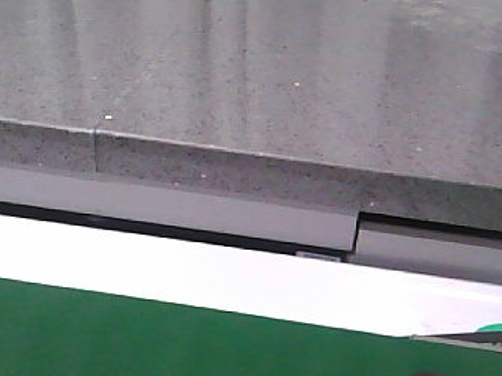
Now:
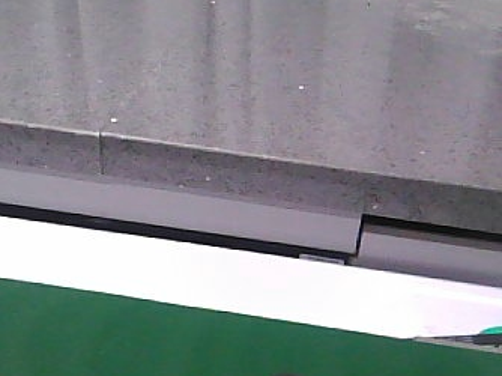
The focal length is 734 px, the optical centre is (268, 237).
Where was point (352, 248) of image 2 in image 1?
[349, 246]
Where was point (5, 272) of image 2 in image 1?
[0, 271]
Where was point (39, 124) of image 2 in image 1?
[33, 121]
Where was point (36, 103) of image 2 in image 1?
[31, 100]
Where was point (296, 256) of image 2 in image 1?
[293, 253]
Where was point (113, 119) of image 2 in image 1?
[108, 116]
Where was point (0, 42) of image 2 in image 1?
out of view
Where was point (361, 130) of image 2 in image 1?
[358, 127]
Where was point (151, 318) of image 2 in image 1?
[146, 317]
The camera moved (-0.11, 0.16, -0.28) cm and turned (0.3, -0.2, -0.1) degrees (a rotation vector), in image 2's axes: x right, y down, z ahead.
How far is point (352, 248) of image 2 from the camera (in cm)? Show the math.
In image 1: (349, 246)
Lens distortion: small
Corrected for the turn = (349, 246) rotated by (-0.3, 0.2, 0.1) degrees = (352, 250)
Disparity in y = 250 - 248 = 2 px, too small to triangulate
Depth by eye ≈ 62.1 cm
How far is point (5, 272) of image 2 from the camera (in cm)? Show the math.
In image 1: (0, 271)
Lens distortion: small
Corrected for the turn = (0, 271) rotated by (-0.3, 0.2, 0.1) degrees = (3, 274)
Disparity in x = 3 - 5 = -2 px, too small to triangulate
Depth by eye ≈ 57.9 cm
